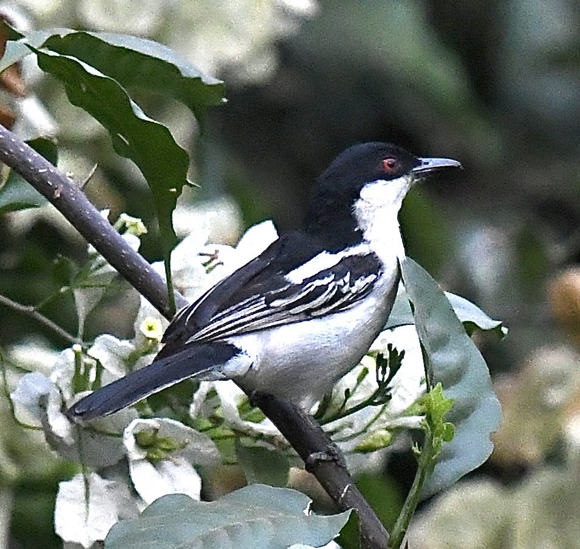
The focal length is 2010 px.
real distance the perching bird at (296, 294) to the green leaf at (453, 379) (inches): 4.9
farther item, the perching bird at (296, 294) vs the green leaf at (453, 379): perching bird
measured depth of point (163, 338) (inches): 27.1
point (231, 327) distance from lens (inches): 28.9
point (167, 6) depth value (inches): 33.9
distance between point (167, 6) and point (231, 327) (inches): 7.3
